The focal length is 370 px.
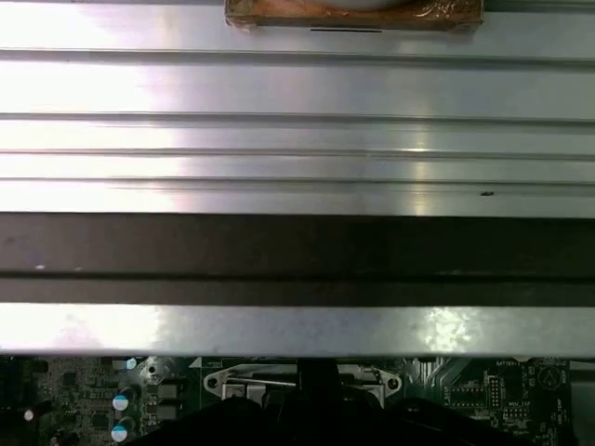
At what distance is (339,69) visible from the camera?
0.751 ft

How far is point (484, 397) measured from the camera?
0.635ft

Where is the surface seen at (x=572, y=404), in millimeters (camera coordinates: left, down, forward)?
(-147, 95, 195)

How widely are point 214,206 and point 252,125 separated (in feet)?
0.182

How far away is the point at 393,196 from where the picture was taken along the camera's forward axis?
0.764 ft

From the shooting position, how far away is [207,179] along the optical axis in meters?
0.231

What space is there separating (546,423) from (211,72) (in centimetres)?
27.4

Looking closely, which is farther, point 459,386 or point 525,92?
point 525,92

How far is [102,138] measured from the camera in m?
0.226

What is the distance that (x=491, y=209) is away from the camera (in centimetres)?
23.3

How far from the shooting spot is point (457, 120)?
0.229 meters

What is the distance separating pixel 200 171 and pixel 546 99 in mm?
222

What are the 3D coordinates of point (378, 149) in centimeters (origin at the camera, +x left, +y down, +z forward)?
(-5.2, -4.9, 23.1)

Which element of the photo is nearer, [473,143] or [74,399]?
[74,399]

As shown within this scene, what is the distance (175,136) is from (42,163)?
8.4 cm

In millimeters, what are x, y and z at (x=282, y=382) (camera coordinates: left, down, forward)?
(7, 80, 190)

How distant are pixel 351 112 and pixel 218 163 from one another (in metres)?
0.089

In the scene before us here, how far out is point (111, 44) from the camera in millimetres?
225

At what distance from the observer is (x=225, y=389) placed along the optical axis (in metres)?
0.188
